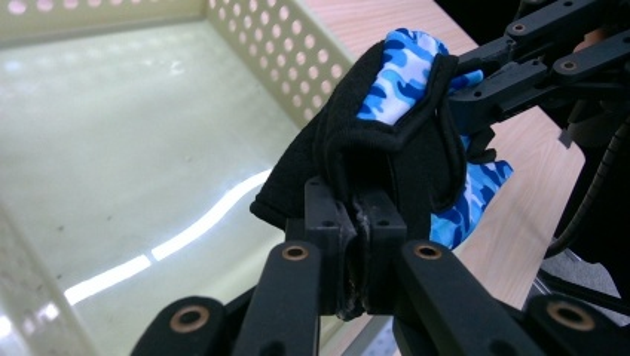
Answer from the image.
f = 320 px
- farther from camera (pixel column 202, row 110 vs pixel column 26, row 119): pixel column 202, row 110
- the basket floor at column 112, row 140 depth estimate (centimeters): 20.6
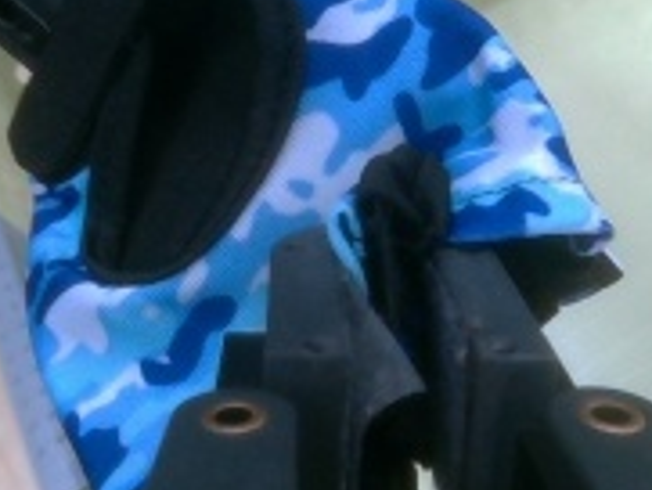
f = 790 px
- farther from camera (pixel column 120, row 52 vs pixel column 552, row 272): pixel column 120, row 52
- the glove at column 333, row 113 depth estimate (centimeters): 9.6
